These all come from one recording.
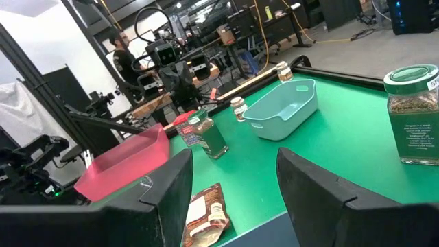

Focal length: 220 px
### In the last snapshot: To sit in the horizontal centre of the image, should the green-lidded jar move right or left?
Left.

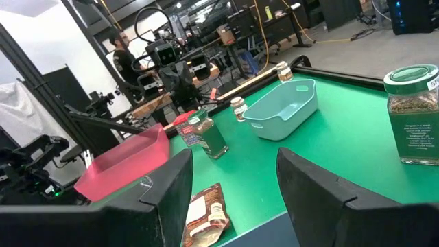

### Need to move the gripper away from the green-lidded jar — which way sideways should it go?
Left.

